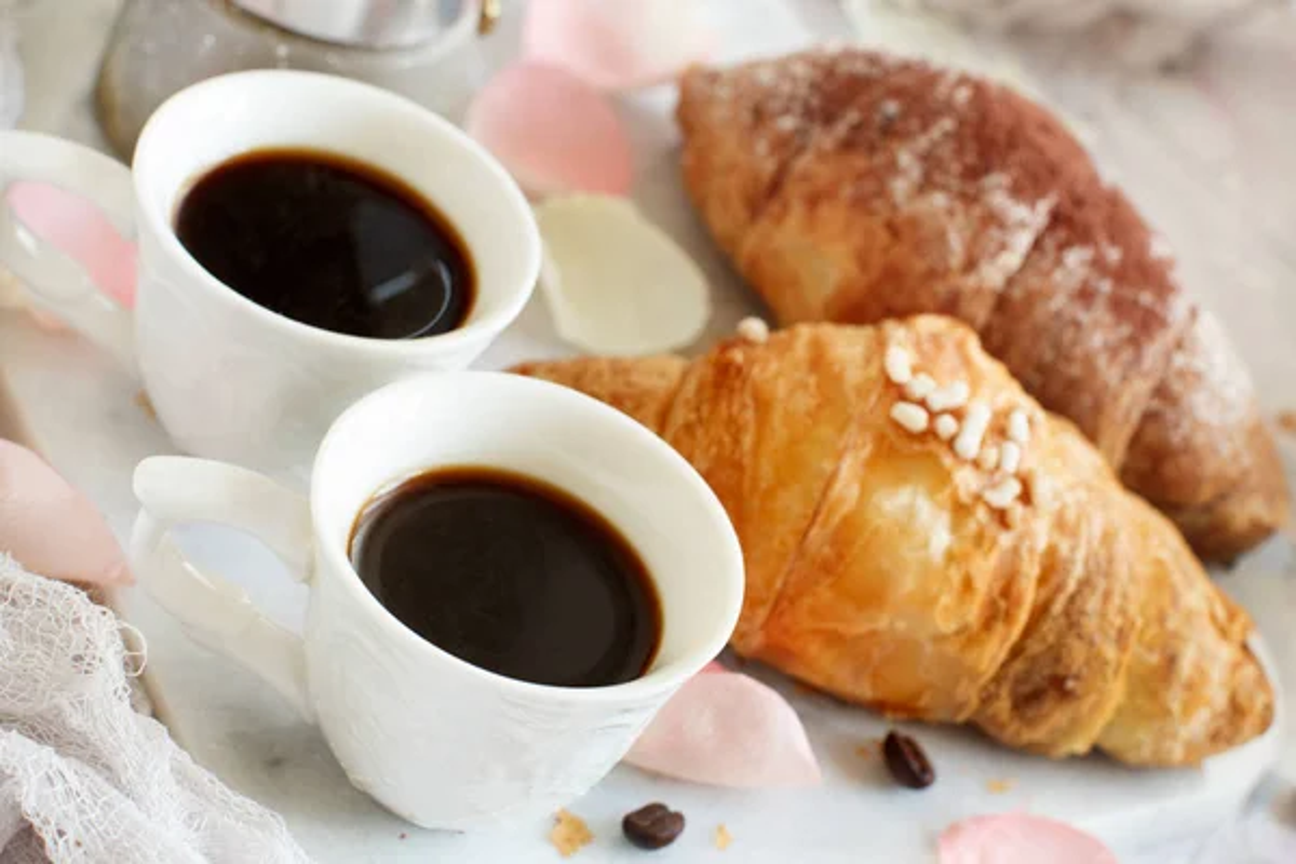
distance from camera to the cup handle located at (208,590)?
A: 16.9 cm
B: 35.5 cm
C: 74.4 cm
Answer: B
Along the viewing direction, how far away is the small white espresso cup located at (409,679)?
A: 3.6 cm
B: 7.5 cm
C: 33.1 cm
D: 15.8 cm
Answer: C
what is distance of the croissant with powdered sugar located at (981,258) to the camera
A: 188.6 cm
B: 74.2 cm
C: 118.3 cm
D: 46.6 cm
Answer: D
I need to know which of the surface at (316,33) and the surface at (765,78) is farther from the camera.
A: the surface at (316,33)
B: the surface at (765,78)
Answer: B
How far into the scene is the surface at (621,528), counting from the camera?
A: 18.1 cm
B: 36.7 cm
Answer: B
the depth at the surface at (675,560)?
A: 21.5 cm
B: 36.0 cm
C: 60.3 cm
Answer: B
Roughly how far is the croissant with powdered sugar located at (981,258) from the small white espresso cup located at (409,679) in the actual scene?
A: 27.1 cm
B: 41.6 cm
C: 11.4 cm
D: 17.6 cm
Answer: D
